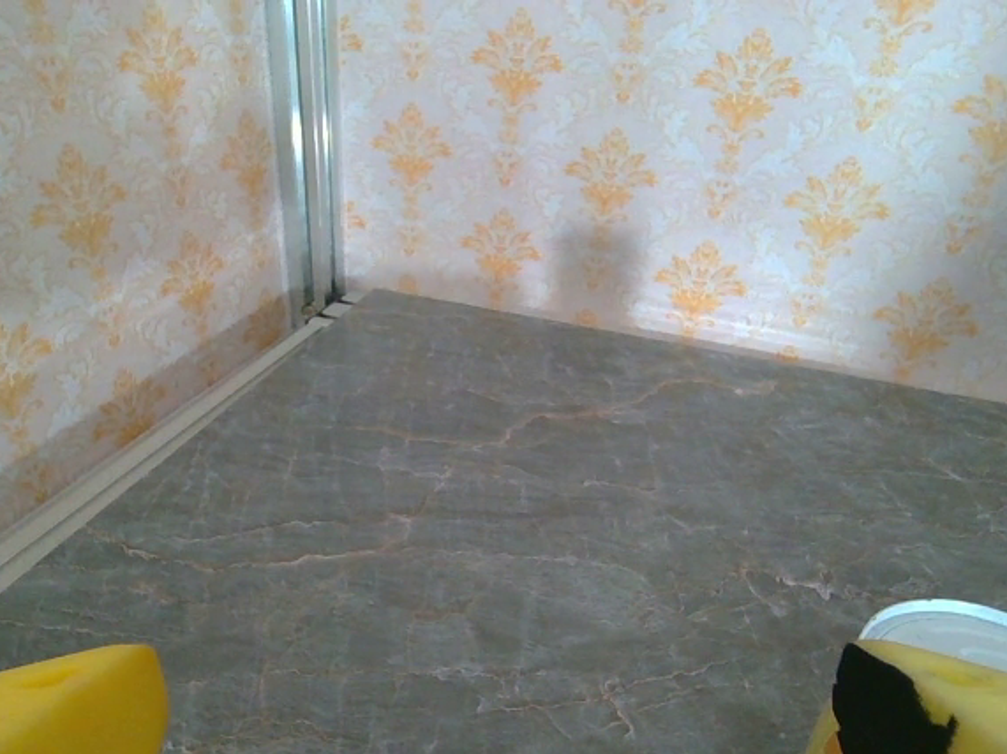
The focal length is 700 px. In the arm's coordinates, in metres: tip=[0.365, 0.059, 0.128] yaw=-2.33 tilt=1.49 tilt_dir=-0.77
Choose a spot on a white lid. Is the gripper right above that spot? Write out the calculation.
White lid: pixel (956, 628)
Going straight down, the gripper lands: below the image
Error right in the image: about 0.129 m
Error up in the image: about 0.069 m
Image right, in the arm's axes = (cos(yaw), sin(yaw)) = (cos(-2.33), sin(-2.33)) = (-0.688, -0.725)
Image up, in the arm's axes = (-sin(yaw), cos(yaw)) = (0.725, -0.688)
Move = error right * image right + error up * image up = 0.129 * (-0.688, -0.725) + 0.069 * (0.725, -0.688) = (-0.039, -0.141) m
New position = tip + move = (0.365, 0.059) + (-0.039, -0.141) = (0.326, -0.082) m
Distance to move = sqrt((-0.039)^2 + (-0.141)^2) = 0.146 m
Lined up (within 0.02 m)? 0.146 >= 0.02, so no
